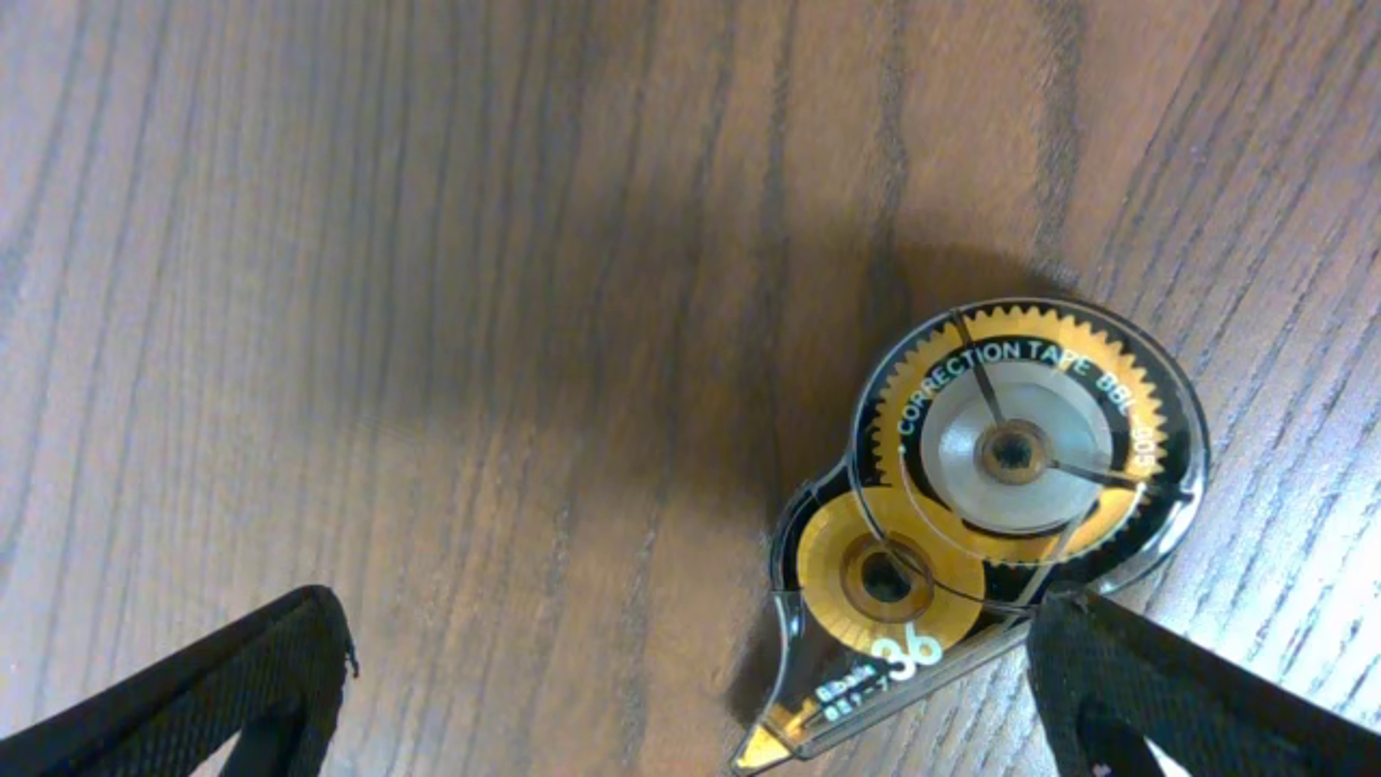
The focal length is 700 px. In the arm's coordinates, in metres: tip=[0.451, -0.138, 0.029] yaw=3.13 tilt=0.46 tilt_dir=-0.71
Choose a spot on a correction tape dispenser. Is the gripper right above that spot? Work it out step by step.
Correction tape dispenser: at (980, 519)
Going straight down, the gripper lands at: (758, 546)
Offset right in the picture ≈ 0.037 m
Offset up in the picture ≈ 0.013 m
Picture right, in the arm's axes = (cos(yaw), sin(yaw)) = (cos(3.13), sin(3.13)) = (-1.000, 0.012)
Picture up, in the arm's axes = (-sin(yaw), cos(yaw)) = (-0.012, -1.000)
Move = offset right × picture right + offset up × picture up = 0.037 × (-1.000, 0.012) + 0.013 × (-0.012, -1.000) = (-0.037, -0.013) m
New position = tip + move = (0.451, -0.138) + (-0.037, -0.013) = (0.414, -0.151) m
Length of the move = √((-0.037)² + (-0.013)²) = 0.039 m
Lined up (within 0.02 m)? 0.039 ≥ 0.02, so no
